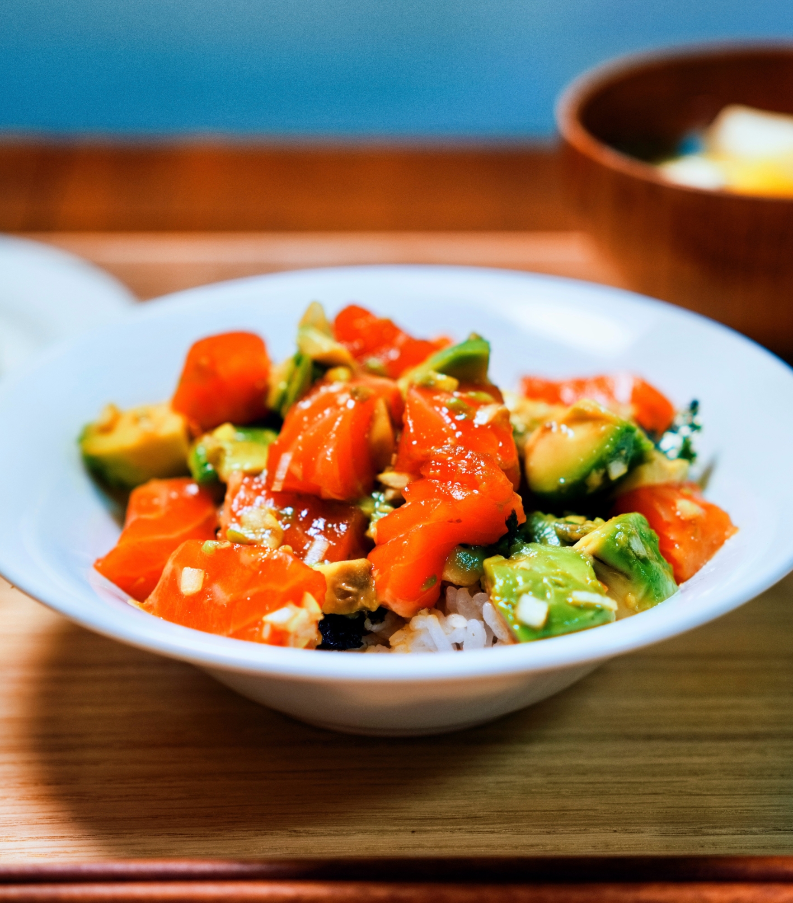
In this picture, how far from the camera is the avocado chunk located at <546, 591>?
30.9 centimeters

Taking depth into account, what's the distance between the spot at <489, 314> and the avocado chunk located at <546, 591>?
14.4 centimeters

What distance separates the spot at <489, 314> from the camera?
43.4 centimeters

